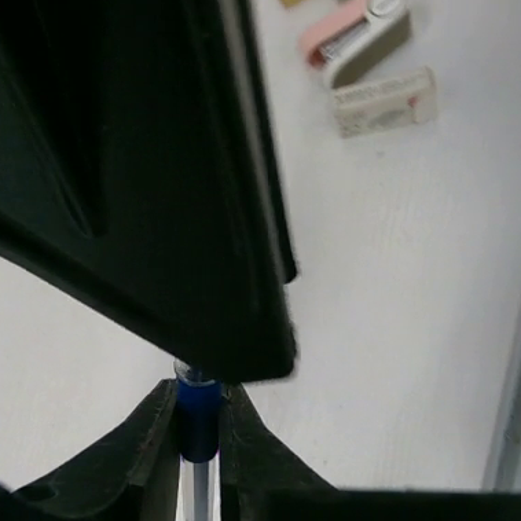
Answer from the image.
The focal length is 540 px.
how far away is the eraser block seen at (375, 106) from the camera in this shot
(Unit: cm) 30.2 cm
